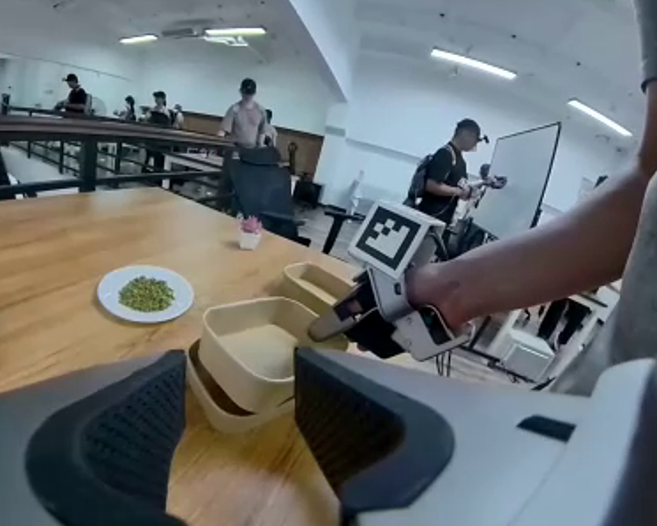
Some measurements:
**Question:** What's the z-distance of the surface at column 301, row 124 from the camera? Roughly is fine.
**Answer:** 484 cm

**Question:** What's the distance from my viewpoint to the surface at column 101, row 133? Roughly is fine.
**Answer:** 66 cm

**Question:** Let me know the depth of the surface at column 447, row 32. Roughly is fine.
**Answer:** 326 cm

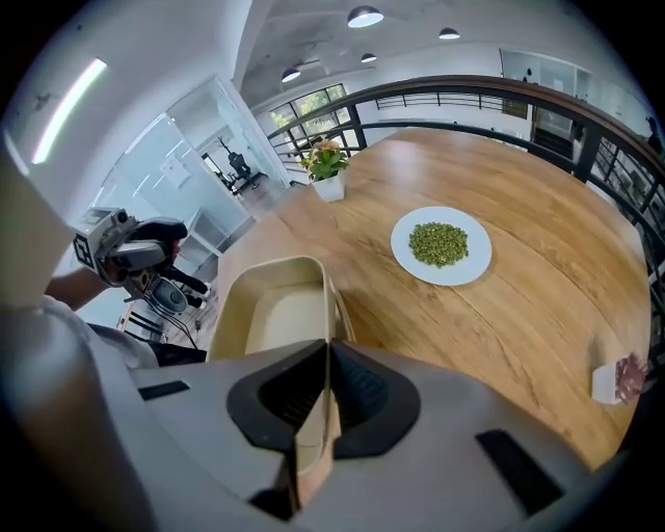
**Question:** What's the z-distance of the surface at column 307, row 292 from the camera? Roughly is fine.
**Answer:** 16 cm

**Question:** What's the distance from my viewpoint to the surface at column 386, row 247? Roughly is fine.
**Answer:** 25 cm

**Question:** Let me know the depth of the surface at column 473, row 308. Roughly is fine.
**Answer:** 15 cm

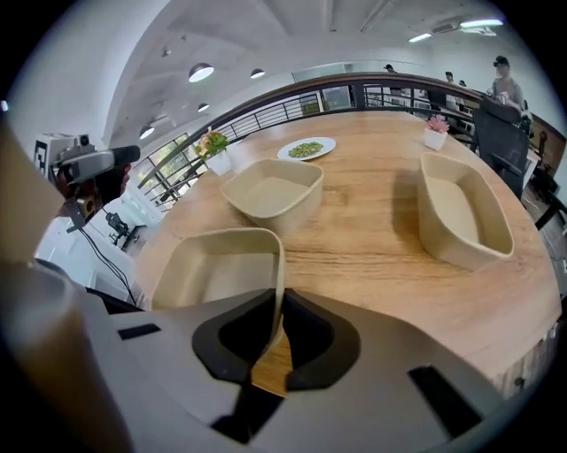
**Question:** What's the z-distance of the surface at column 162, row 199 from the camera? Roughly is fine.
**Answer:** 235 cm

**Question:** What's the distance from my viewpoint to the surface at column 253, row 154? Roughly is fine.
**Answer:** 46 cm

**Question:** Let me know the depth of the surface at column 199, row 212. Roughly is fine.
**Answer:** 30 cm

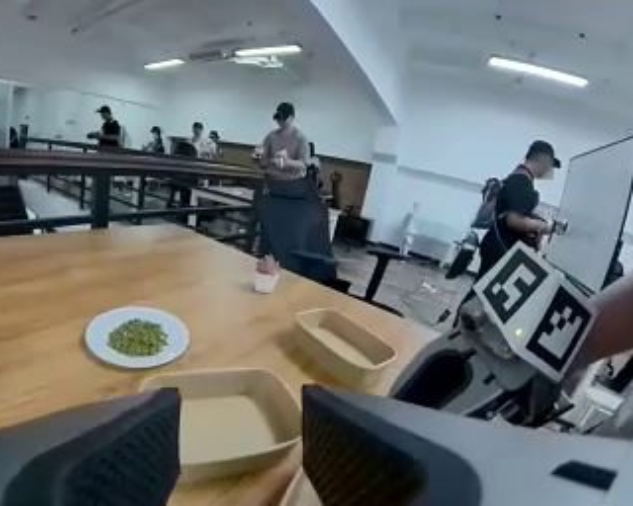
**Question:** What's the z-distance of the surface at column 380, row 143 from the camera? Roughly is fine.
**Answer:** 497 cm

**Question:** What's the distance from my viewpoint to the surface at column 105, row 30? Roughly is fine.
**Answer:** 397 cm

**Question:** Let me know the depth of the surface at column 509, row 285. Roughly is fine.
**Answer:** 24 cm

